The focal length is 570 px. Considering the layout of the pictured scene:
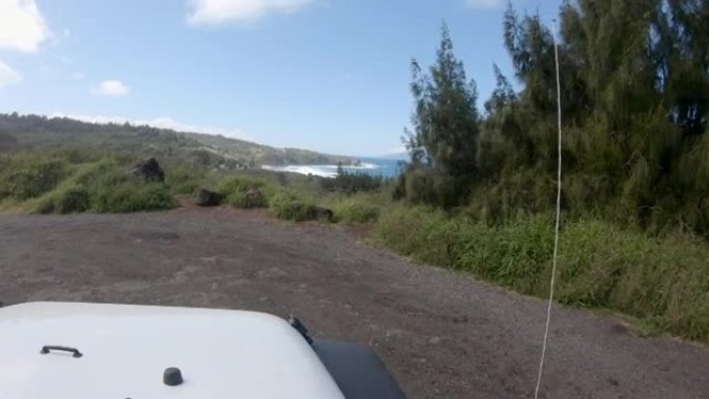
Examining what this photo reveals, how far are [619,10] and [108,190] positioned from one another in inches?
434

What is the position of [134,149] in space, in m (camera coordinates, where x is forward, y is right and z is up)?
(33.62, -12.96, 2.93)

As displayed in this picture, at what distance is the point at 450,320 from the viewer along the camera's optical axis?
5.34m

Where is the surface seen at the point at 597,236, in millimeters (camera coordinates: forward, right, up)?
(6703, 2852, -438)

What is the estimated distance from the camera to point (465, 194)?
9.21m

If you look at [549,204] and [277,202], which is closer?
[549,204]

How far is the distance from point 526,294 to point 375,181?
1116 cm

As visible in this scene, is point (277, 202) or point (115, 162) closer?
point (277, 202)

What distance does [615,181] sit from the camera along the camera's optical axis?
7.43 metres

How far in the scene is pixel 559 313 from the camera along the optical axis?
566 centimetres

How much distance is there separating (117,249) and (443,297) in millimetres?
4863

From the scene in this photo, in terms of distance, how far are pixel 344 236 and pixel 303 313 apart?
4373 millimetres

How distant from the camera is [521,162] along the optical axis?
8.48 m

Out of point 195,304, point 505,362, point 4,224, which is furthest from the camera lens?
point 4,224

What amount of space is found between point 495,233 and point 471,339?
2.91m

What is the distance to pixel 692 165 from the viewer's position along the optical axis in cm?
688

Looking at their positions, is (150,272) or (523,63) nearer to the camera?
(150,272)

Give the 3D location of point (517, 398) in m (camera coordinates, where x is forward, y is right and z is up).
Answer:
(3.83, 1.10, -1.33)

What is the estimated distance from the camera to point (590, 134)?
24.1 ft

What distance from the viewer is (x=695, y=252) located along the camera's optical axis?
611cm

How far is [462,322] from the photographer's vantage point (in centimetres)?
530

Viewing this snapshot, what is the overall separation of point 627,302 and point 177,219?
27.5ft

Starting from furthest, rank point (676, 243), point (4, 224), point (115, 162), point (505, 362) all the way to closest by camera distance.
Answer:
1. point (115, 162)
2. point (4, 224)
3. point (676, 243)
4. point (505, 362)
